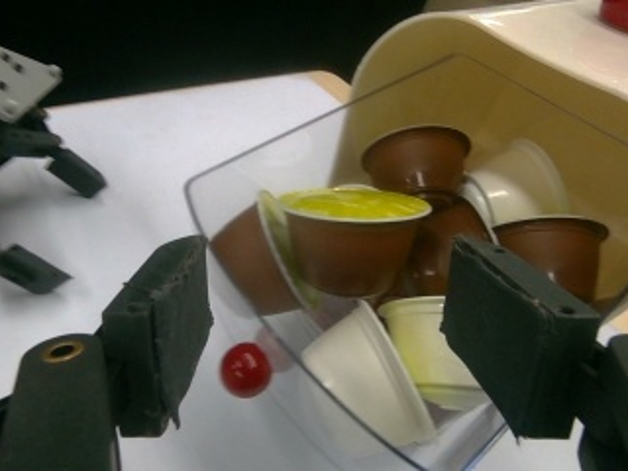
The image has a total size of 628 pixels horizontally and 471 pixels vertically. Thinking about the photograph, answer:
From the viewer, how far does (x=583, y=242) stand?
170 millimetres

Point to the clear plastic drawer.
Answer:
(265, 210)

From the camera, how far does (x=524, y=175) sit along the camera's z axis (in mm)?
194

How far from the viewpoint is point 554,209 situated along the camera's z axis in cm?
18.7

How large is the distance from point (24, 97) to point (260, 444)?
0.232 metres

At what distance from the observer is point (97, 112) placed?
41.7cm

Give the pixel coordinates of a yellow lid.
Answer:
[354, 205]

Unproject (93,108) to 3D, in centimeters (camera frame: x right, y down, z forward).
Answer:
(-22.5, -12.9, 41.9)

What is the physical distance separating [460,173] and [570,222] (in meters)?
0.051

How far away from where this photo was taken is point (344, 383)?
0.136 metres

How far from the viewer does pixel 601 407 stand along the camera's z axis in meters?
0.066

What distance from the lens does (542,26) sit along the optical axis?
0.152 m

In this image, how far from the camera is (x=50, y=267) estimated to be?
0.833 feet

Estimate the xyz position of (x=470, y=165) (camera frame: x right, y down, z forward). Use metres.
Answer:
(0.077, -0.034, 0.215)

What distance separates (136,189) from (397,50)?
0.262m

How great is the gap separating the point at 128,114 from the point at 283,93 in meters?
0.189

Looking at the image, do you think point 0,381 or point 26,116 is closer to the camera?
point 0,381

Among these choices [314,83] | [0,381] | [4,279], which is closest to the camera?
[0,381]

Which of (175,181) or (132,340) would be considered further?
(175,181)
